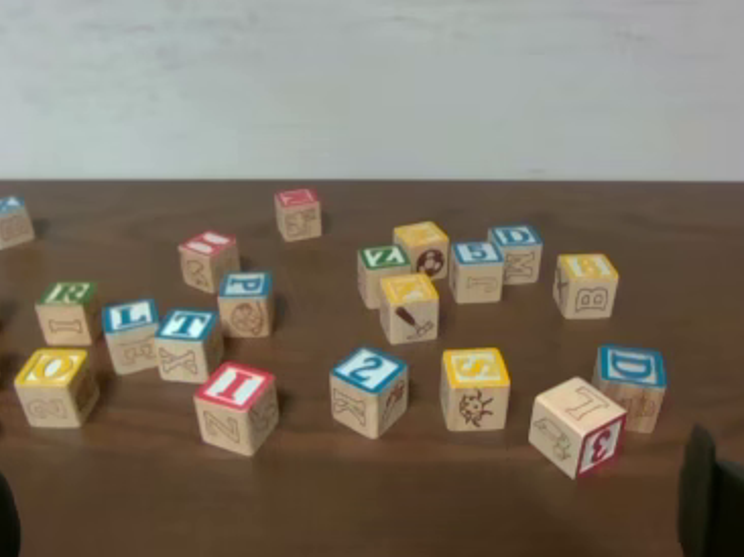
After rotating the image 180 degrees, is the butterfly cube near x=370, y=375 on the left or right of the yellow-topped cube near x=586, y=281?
right
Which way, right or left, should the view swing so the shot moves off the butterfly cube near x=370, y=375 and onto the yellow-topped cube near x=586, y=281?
right
